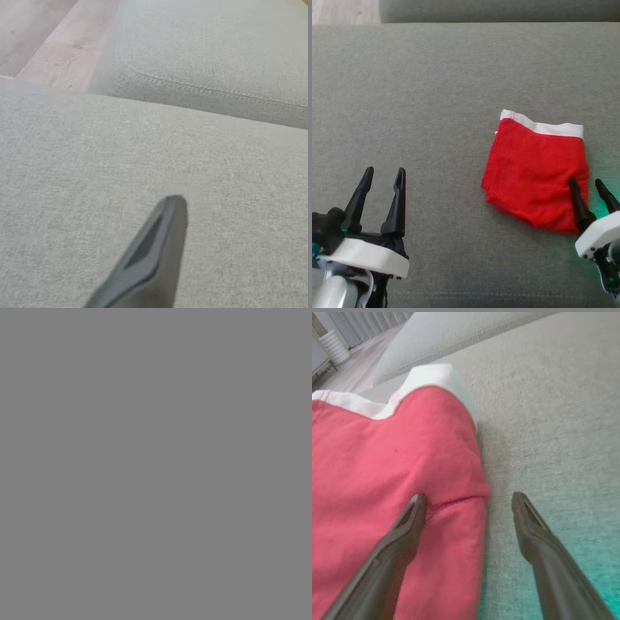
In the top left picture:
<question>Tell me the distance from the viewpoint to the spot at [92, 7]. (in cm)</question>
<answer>202.3</answer>
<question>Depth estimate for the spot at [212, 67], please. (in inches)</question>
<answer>25.4</answer>
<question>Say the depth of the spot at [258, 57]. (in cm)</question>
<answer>68.5</answer>
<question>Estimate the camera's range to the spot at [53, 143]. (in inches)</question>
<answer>13.9</answer>
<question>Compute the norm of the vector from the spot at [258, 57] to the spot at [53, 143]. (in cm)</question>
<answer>43.5</answer>
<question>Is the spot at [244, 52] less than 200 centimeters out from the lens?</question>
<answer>Yes.</answer>
